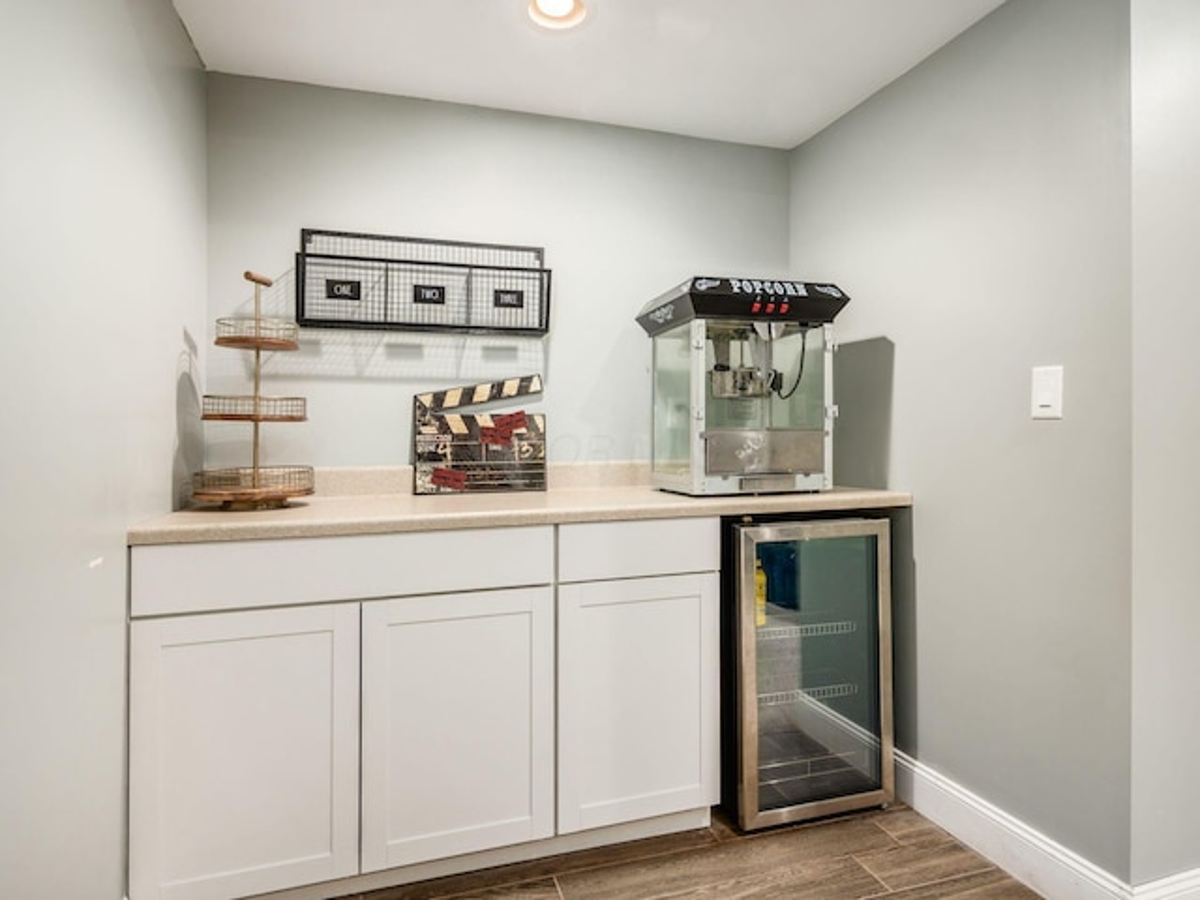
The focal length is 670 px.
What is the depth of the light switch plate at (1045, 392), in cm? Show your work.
Endpoints: (1047, 365), (1046, 419)
Real size ~ 13.3 cm
Size in the image = sqrt((1047 - 1046)**2 + (419 - 365)**2) = 54 px
Depth = focal length * real size / size in the image = 670 * 13.3 / 54 = 165.0 cm
